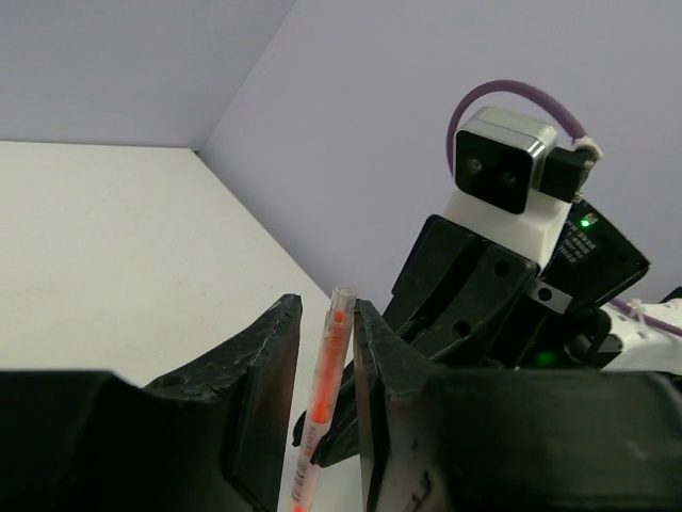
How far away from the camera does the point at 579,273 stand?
24.9cm

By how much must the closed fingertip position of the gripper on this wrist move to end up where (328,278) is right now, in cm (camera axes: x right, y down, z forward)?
(-2.0, 2.4, 73.6)

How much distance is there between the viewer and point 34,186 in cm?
54.9

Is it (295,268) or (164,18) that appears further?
(295,268)

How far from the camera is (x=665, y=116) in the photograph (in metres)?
0.619

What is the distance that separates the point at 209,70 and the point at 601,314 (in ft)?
2.461

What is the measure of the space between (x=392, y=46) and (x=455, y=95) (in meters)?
0.146

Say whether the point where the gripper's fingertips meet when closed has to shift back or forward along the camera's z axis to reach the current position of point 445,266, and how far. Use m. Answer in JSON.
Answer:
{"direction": "forward", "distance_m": 0.051}

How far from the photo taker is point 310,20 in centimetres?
79.2

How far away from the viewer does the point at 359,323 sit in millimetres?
118

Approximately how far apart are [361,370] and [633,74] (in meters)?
0.737

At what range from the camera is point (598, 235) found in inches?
9.60

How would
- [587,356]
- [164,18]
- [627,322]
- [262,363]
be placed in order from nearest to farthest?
[262,363]
[587,356]
[627,322]
[164,18]

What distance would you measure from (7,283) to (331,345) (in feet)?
1.485

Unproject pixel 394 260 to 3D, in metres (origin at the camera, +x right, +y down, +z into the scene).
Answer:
(0.106, 0.002, 0.827)

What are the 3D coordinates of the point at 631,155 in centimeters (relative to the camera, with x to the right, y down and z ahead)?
(45.3, -16.3, 64.6)

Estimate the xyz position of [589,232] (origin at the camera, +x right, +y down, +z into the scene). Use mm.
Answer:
(147, -16, 245)

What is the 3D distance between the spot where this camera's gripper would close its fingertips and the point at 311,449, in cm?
5.9

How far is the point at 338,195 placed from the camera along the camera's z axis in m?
0.843

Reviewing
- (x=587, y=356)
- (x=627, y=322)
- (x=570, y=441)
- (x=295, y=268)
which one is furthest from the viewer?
(x=295, y=268)

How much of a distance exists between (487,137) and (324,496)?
0.479 metres

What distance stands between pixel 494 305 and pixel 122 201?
0.621 metres

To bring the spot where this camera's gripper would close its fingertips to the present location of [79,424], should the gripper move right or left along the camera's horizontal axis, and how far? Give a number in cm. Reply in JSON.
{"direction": "left", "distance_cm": 1.6}

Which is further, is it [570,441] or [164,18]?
[164,18]

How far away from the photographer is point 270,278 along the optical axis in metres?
0.759

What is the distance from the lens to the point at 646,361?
35.5cm

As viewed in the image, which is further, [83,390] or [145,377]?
[145,377]
